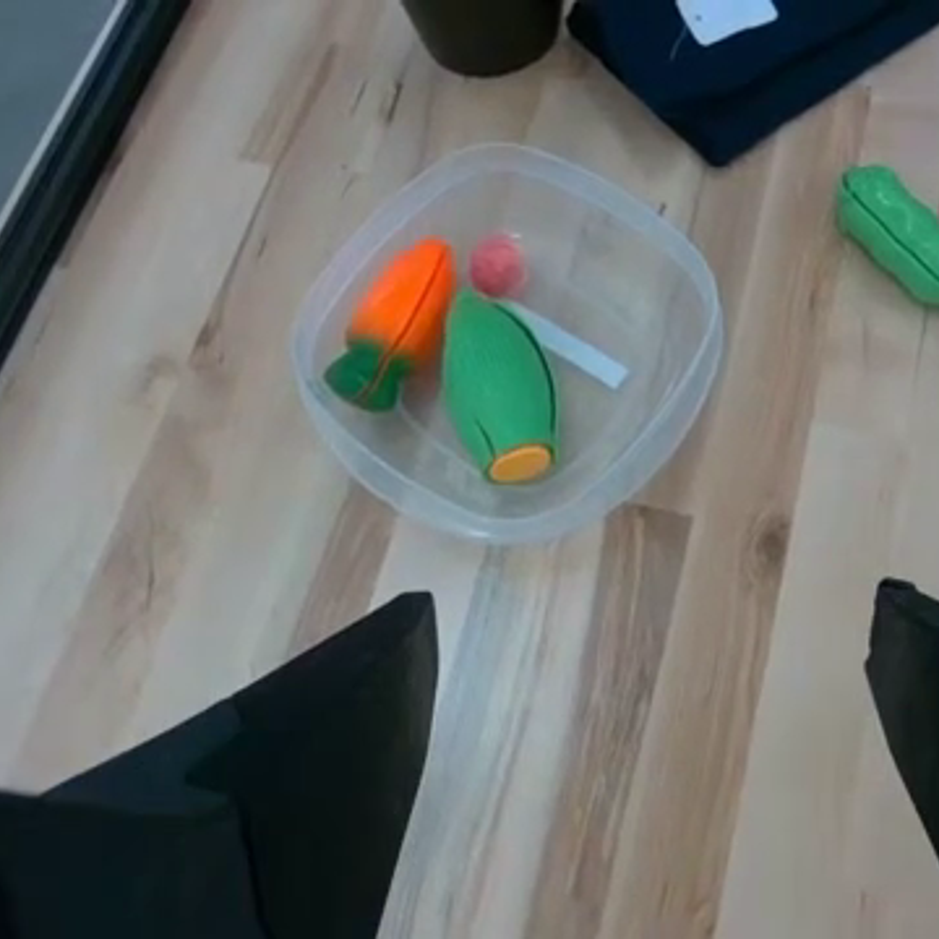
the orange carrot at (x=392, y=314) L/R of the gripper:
Left.
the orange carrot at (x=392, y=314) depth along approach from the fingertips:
288 millimetres.
